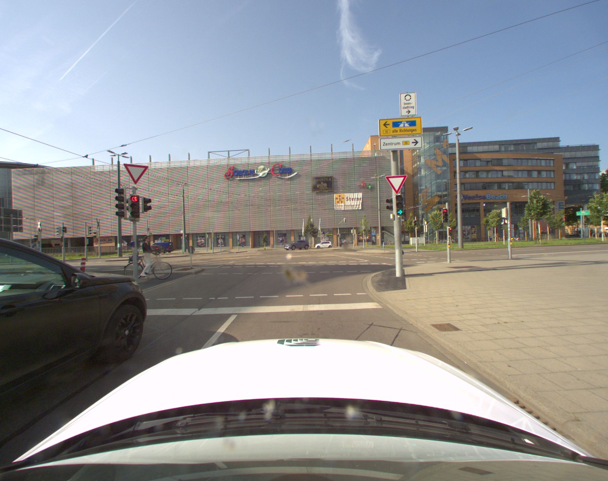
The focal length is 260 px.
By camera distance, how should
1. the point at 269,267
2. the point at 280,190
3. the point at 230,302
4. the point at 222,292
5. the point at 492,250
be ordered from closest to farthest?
1. the point at 230,302
2. the point at 222,292
3. the point at 269,267
4. the point at 492,250
5. the point at 280,190

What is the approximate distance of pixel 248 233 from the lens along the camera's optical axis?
66.1 m

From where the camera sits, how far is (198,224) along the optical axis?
6555 centimetres

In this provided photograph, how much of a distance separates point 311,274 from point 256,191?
6210 centimetres

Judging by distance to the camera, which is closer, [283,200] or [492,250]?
[492,250]

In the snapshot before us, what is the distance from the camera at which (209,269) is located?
44.4ft

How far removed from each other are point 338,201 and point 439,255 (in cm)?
4577

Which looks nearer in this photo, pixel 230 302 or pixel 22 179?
pixel 230 302

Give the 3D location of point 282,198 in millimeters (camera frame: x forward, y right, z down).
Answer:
(65233, -5649, -10429)

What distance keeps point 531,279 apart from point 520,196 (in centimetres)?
8235

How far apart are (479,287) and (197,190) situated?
68318 millimetres

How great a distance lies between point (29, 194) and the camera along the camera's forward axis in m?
69.2

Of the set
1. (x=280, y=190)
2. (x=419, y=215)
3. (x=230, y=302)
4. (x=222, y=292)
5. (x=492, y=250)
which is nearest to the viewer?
(x=230, y=302)

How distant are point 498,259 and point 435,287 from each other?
35.2 ft

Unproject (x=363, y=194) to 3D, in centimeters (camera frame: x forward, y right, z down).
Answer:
(6463, 1452, -1133)

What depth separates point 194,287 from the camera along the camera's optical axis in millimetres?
8384

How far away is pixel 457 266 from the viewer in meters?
12.6

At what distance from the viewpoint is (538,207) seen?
28.8m

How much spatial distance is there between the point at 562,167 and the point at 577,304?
98.5 metres

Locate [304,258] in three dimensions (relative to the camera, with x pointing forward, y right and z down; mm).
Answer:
(20652, 19, 1412)

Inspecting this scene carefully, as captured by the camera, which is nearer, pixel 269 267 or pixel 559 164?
pixel 269 267

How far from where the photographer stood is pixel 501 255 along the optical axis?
62.7ft

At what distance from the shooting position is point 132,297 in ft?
11.4
